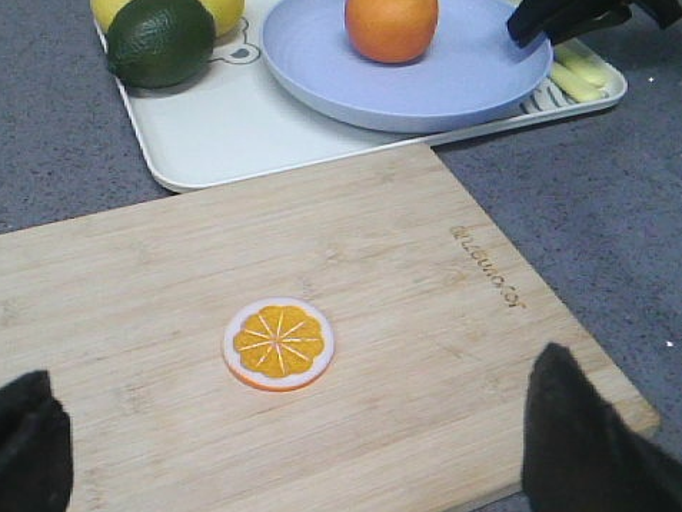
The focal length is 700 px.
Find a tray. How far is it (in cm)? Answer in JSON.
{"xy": [230, 126], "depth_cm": 50.7}
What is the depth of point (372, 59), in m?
0.557
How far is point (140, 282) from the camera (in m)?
0.382
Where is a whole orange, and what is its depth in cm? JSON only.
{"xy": [392, 6], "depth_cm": 52.3}
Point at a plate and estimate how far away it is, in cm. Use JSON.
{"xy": [472, 77], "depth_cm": 56.2}
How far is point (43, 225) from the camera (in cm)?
43.0
